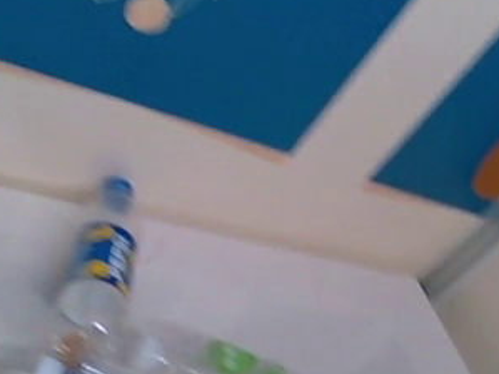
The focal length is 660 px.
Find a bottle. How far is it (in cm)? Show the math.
Pixel: (94, 298)
Endpoints: (77, 245), (133, 264)
Size in the image = sqrt((133 - 77)^2 + (264 - 245)^2) = 59 px
Real size: about 5.1 cm
Distance = focal length * real size / size in the image = 660 * 5.1 / 59 = 57.1 cm
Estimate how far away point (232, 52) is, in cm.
60.4
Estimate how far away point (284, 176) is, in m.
0.755
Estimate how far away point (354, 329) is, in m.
0.811
